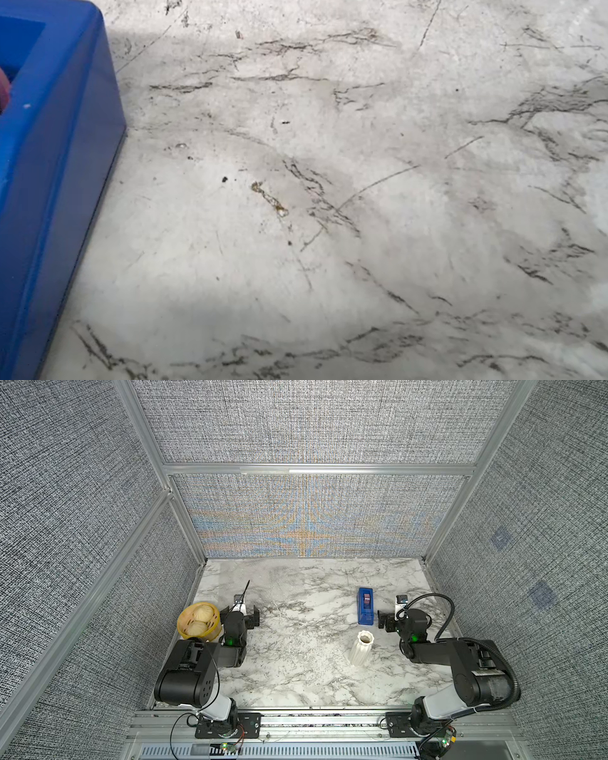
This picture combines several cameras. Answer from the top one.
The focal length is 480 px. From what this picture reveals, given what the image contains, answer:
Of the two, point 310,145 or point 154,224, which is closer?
point 154,224

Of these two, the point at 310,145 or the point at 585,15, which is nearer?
the point at 310,145

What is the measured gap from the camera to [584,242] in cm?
21.2

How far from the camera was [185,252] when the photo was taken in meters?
0.174

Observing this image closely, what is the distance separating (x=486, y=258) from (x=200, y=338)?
11.1cm

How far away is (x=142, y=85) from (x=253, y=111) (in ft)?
0.179

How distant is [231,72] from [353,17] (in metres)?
0.080

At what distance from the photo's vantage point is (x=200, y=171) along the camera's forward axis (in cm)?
19.4

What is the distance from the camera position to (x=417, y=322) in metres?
0.179

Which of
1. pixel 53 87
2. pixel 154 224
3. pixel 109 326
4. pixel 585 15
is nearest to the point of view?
pixel 53 87

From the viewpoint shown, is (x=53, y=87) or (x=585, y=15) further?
(x=585, y=15)

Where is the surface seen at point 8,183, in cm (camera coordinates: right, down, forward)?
(-7.7, -0.1, 11.3)

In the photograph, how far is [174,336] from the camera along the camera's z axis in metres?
0.159

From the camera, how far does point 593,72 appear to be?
0.894 ft

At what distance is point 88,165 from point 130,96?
6.3cm

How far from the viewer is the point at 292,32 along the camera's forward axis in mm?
251

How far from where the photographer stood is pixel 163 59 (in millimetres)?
226

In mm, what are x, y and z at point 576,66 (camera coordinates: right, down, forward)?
(135, -60, 273)

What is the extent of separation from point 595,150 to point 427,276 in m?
0.107

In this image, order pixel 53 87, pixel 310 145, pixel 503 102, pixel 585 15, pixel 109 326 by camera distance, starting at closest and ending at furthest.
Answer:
pixel 53 87, pixel 109 326, pixel 310 145, pixel 503 102, pixel 585 15

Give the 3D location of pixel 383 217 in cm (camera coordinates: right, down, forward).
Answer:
(2.9, 0.9, 19.9)

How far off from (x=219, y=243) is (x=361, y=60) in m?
0.121

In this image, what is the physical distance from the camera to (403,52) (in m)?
0.256
